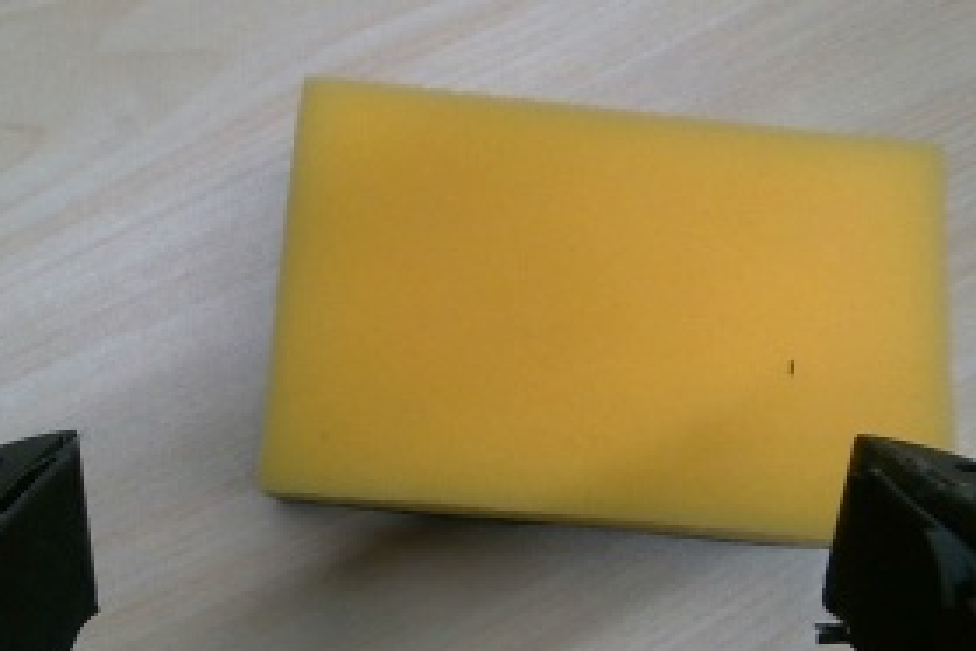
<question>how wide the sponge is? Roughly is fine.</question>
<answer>around 70 mm</answer>
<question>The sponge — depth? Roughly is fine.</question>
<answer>around 124 mm</answer>
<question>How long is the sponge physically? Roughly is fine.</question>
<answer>around 113 mm</answer>
